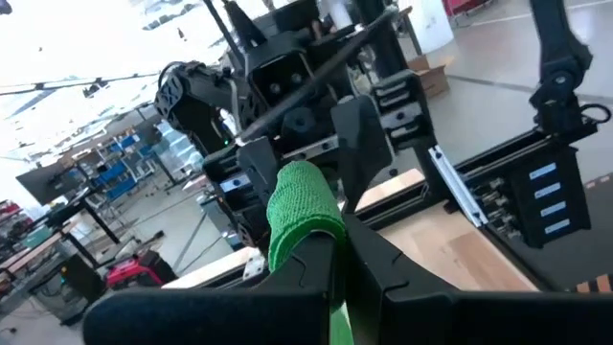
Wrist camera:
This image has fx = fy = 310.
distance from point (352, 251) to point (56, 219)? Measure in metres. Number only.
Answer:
4.39
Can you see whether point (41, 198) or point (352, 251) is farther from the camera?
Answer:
point (41, 198)
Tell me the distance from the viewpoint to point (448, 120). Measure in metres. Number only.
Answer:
3.09
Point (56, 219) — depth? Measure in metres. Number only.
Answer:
3.42
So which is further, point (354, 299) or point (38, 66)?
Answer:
point (38, 66)
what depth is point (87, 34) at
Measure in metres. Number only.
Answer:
4.13
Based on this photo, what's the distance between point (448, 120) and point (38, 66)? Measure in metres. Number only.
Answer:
5.04
